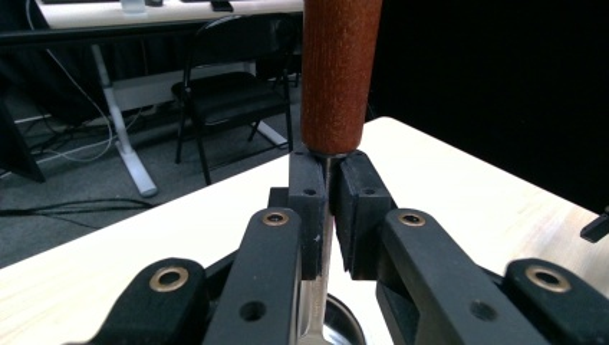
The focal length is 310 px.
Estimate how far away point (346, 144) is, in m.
0.10
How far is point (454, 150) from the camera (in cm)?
67.7
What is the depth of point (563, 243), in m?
0.47
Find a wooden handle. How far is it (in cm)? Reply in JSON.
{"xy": [341, 20], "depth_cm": 7.9}
